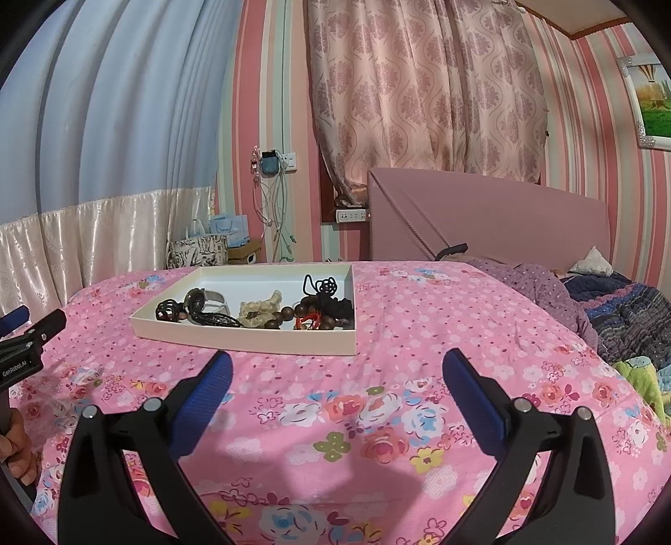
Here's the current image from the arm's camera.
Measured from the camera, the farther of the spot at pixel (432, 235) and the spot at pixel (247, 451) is the spot at pixel (432, 235).
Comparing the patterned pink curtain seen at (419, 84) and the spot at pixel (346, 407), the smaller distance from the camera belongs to the spot at pixel (346, 407).
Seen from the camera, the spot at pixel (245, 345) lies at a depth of 28.4 cm.
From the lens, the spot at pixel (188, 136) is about 81.9 cm away.
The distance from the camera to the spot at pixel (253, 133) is 111.5 cm.
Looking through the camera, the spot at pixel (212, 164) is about 114.2 cm away.
